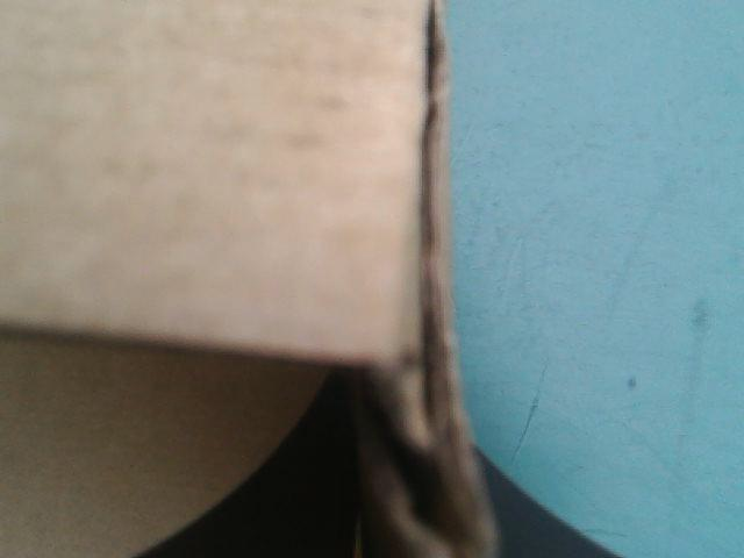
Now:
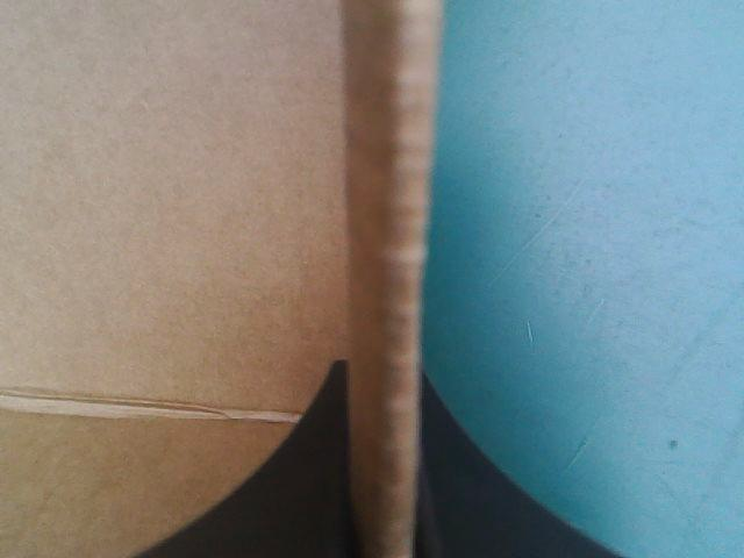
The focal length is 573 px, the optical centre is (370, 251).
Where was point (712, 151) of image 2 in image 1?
[592, 74]
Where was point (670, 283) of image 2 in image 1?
[584, 210]
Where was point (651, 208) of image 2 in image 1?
[547, 139]
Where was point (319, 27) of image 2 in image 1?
out of view
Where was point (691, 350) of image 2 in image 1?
[622, 275]
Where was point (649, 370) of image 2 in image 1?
[585, 306]
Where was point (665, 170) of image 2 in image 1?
[552, 99]
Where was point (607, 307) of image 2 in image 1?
[526, 248]
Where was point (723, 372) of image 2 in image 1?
[662, 292]
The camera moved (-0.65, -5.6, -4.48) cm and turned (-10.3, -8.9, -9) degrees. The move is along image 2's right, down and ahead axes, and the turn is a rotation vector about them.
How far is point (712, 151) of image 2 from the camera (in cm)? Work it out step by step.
In image 1: (592, 74)
Lens distortion: small
Without the rotation = (592, 74) rotated by (10.3, 8.9, 9) degrees = (763, -16)
Parallax in y = -16 - 151 = -167 px
Pixels from centre = -16 - 251 = -267 px
Depth = (focal length * move down - pixels from centre * move ahead) / parallax = (573 * (-5.6) - (-267) * (-4.48)) / (-167) = (-3208.8 - 1196.16) / (-167) = -4404.96 / (-167) = 26.4 cm
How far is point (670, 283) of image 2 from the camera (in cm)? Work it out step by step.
In image 1: (584, 210)
Lens distortion: small
Without the rotation = (584, 210) rotated by (10.3, 8.9, 9) degrees = (712, 142)
Parallax in y = 142 - 283 = -141 px
Pixels from centre = 142 - 251 = -109 px
Depth = (focal length * move down - pixels from centre * move ahead) / parallax = (573 * (-5.6) - (-109) * (-4.48)) / (-141) = (-3208.8 - 488.32) / (-141) = -3697.12 / (-141) = 26.2 cm
